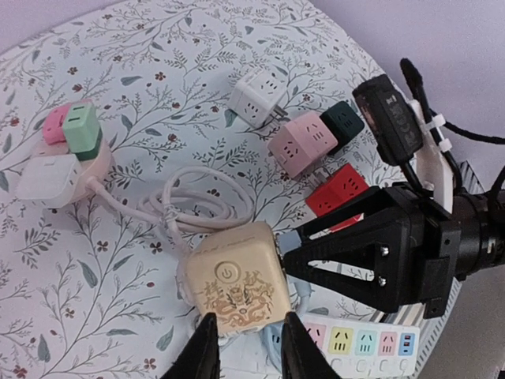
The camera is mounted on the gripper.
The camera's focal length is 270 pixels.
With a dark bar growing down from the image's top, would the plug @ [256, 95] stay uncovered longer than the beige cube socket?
no
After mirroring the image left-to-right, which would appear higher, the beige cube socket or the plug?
the plug
